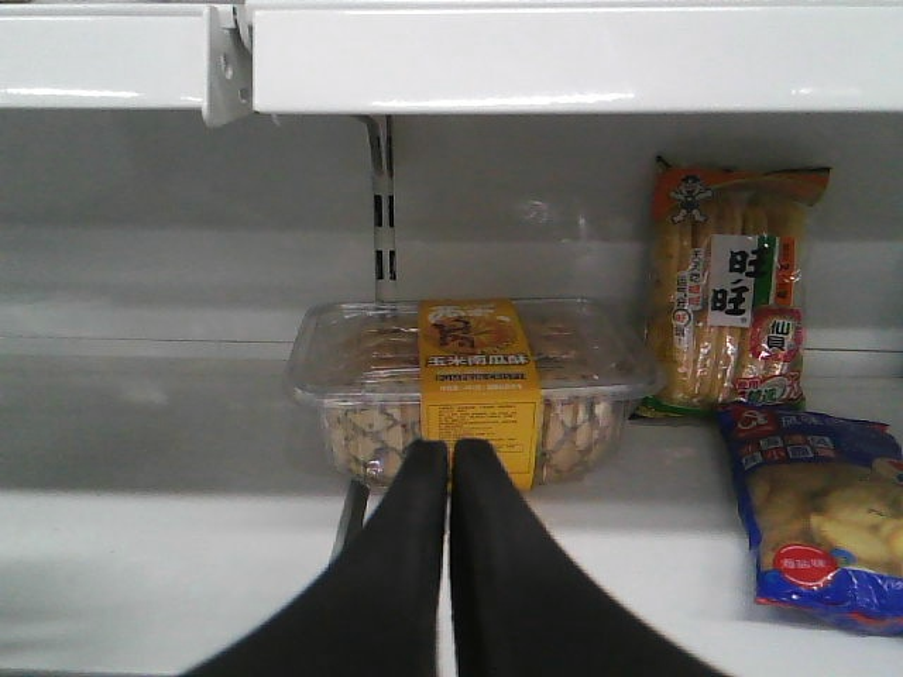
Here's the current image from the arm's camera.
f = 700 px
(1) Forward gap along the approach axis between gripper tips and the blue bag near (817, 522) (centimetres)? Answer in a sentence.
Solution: The gripper's remaining advance to be level with the blue bag near (817, 522) is 22.4 centimetres.
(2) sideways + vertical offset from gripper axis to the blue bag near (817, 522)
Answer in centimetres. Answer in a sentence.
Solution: The alignment correction needed for the blue bag near (817, 522) in the gripper frame is 20.9 centimetres to the right and 17.9 centimetres down.
